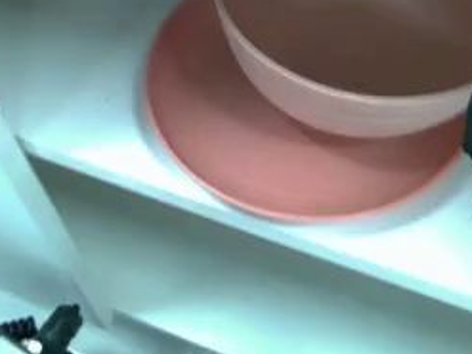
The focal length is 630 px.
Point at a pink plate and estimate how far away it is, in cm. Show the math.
Position in the image: (297, 175)
Edge pixels: (149, 58), (412, 195)
Size in the image = √((412 - 149)² + (195 - 58)²) = 297 px
Actual size ≈ 14.2 cm
Distance from the camera = focal length · actual size / size in the image = 630 · 14.2 / 297 = 30.1 cm
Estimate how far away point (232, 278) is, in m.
0.541
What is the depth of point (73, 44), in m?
0.377
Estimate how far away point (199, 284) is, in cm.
54.4
